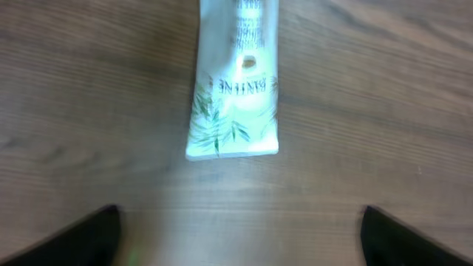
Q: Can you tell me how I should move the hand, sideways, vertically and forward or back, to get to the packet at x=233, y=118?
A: For the tool tip to get to the packet, move it 0.2 cm to the left, 0.9 cm up and 8.3 cm forward.
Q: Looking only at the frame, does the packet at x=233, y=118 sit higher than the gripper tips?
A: Yes.
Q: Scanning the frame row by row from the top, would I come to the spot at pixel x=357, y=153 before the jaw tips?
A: Yes.
